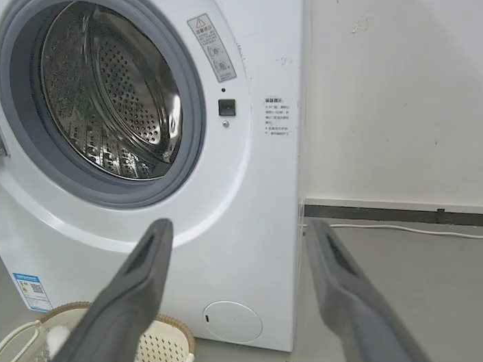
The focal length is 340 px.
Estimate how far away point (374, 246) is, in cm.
95.0
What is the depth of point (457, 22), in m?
0.75
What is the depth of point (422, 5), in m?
0.75
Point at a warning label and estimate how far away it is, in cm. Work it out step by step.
Position in the image: (200, 23)
Edges: (197, 17), (229, 79)
Apparent span = sqrt((229 - 197)^2 + (79 - 17)^2) = 70 px
True span: about 8.1 cm
Depth = focal length * true span / apparent span = 340 * 8.1 / 70 = 39.3 cm
